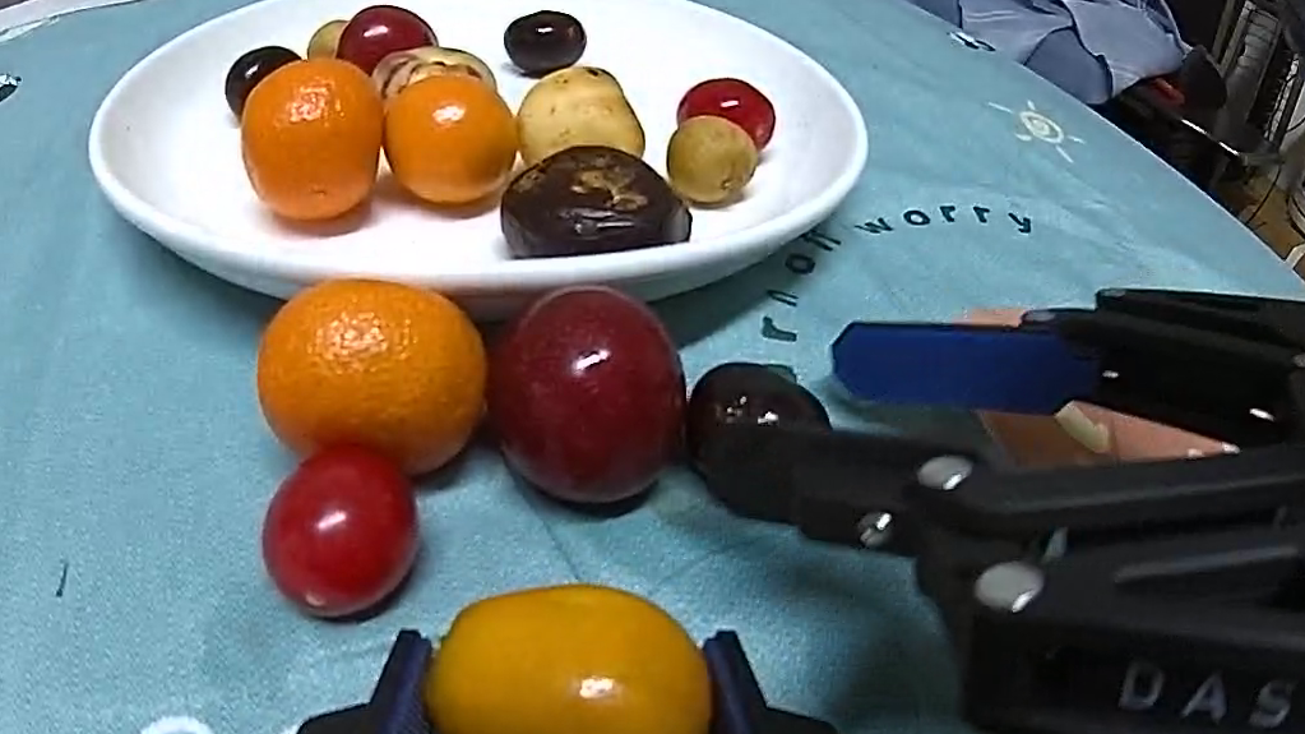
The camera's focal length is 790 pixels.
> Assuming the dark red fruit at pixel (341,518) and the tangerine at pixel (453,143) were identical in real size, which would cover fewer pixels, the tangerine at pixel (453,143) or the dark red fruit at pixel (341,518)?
The tangerine.
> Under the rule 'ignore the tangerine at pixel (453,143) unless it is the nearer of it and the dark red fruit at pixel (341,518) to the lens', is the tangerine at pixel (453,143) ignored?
Yes.
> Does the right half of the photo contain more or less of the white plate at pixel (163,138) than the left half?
Less.
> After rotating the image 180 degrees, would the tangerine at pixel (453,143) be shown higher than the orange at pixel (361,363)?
No.
